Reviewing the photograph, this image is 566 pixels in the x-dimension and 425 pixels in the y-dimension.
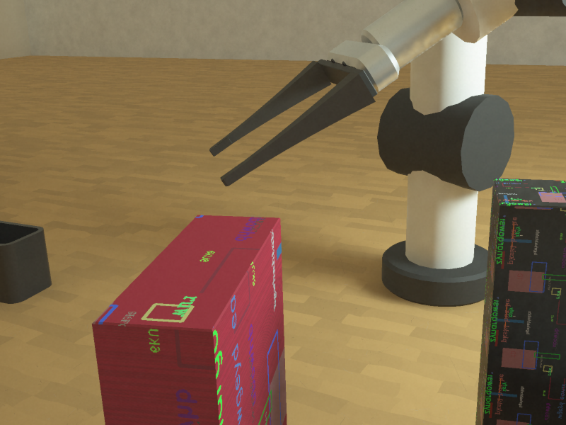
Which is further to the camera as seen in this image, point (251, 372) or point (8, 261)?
point (8, 261)

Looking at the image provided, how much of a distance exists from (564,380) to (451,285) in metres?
0.301

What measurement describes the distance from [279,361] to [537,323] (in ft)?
0.536

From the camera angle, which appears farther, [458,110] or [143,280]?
[458,110]

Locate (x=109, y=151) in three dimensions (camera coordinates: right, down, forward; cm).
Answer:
(-40.1, -14.1, 152.6)

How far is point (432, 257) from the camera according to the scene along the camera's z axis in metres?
0.739

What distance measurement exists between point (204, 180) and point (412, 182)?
59.8cm

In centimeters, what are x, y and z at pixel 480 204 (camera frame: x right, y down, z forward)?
(32.0, -1.3, 107.1)

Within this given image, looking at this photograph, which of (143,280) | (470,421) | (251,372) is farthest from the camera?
(470,421)

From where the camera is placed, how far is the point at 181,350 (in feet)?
0.937

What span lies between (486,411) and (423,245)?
0.321 metres

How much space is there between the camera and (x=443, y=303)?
72.3 centimetres

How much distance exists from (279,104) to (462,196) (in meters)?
0.252

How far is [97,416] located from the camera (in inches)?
21.90

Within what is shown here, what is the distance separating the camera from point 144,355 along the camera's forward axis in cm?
29.0

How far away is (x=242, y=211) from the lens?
1072mm

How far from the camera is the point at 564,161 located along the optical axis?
1313 mm

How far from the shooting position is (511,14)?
1.690 feet

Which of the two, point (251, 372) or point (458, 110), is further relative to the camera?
point (458, 110)

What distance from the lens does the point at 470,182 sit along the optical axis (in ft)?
2.251

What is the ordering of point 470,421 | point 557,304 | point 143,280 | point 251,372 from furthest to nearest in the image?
point 470,421
point 557,304
point 251,372
point 143,280

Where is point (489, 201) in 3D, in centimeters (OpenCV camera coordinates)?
(33.8, -1.8, 108.4)

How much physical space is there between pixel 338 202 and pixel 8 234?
51.9 cm
